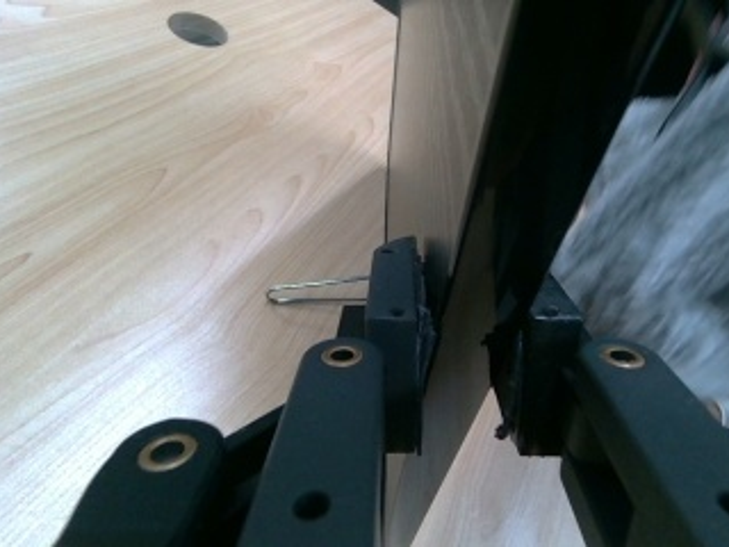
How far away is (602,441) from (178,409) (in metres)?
0.227

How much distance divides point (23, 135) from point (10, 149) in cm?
1.4

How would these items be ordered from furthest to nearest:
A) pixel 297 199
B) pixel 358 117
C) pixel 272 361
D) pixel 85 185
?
1. pixel 358 117
2. pixel 297 199
3. pixel 85 185
4. pixel 272 361

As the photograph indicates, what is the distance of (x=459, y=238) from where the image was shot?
7.4 cm

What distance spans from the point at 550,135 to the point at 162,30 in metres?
0.449

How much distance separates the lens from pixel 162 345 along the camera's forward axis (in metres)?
0.266

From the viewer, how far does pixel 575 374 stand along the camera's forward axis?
0.245 ft

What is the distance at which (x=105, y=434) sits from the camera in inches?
9.15

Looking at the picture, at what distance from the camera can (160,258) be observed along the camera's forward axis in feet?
0.967

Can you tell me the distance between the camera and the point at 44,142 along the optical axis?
316 mm

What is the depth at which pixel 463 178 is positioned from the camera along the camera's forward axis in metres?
0.071

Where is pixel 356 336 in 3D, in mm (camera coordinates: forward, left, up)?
(94, 1, -12)

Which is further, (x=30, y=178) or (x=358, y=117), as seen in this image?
(x=358, y=117)

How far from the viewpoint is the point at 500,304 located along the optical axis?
0.078 m

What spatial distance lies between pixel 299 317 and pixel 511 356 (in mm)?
229

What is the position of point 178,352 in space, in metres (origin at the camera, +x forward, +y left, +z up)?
(0.266, 0.096, -0.041)

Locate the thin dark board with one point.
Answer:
[454,172]

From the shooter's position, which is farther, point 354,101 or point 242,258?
point 354,101
